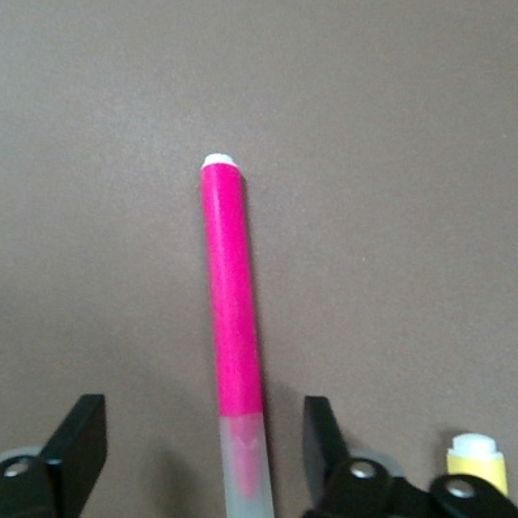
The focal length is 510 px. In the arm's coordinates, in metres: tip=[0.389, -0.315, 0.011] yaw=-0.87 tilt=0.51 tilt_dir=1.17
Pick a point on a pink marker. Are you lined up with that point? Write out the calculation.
Pink marker: at (250, 513)
Where the gripper would land: (216, 438)
Gap right in the image ≈ 0.013 m
Gap up in the image ≈ -0.022 m
Image right, in the arm's axes = (cos(yaw), sin(yaw)) = (cos(-0.87), sin(-0.87)) = (0.645, -0.764)
Image up, in the arm's axes = (-sin(yaw), cos(yaw)) = (0.764, 0.645)
Move = gap right × image right + gap up × image up = 0.013 × (0.645, -0.764) + (-0.022) × (0.764, 0.645) = (-0.008, -0.024) m
Target = tip + move = (0.389, -0.315) + (-0.008, -0.024) = (0.381, -0.339) m
Length of the move = √((-0.008)² + (-0.024)²) = 0.025 m
Lined up (within 0.02 m)? 0.025 ≥ 0.02, so no
